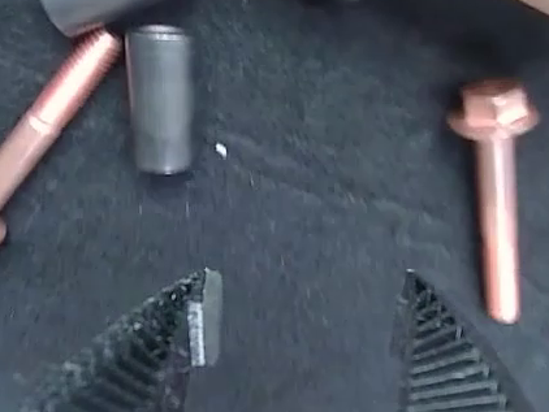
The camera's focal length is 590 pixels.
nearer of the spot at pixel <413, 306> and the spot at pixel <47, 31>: the spot at pixel <413, 306>
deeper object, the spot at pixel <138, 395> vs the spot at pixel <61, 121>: the spot at pixel <61, 121>
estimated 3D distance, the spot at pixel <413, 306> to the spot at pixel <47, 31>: 0.119 m
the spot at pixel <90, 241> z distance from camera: 0.182 m
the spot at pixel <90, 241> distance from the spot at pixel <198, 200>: 0.037 m
